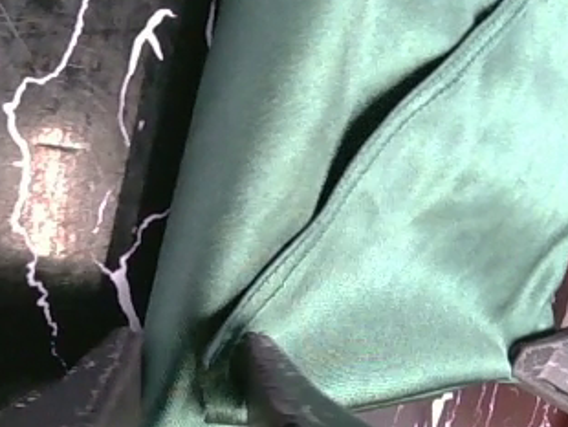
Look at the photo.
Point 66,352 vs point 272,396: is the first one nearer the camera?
nope
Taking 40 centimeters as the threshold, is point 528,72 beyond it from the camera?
nope
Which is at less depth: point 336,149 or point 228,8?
Point 228,8 is the nearer one.
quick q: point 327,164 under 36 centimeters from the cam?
yep
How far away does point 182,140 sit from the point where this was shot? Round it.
The depth is 15 centimeters.
